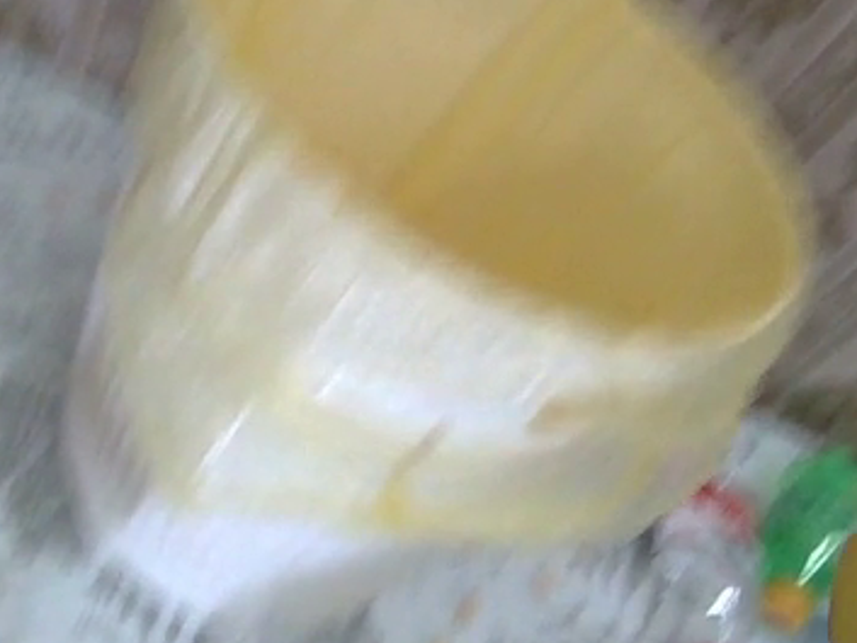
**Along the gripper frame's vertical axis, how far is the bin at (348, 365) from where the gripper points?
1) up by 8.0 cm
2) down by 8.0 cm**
2

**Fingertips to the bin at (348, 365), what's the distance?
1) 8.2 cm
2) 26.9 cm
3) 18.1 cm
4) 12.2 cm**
3

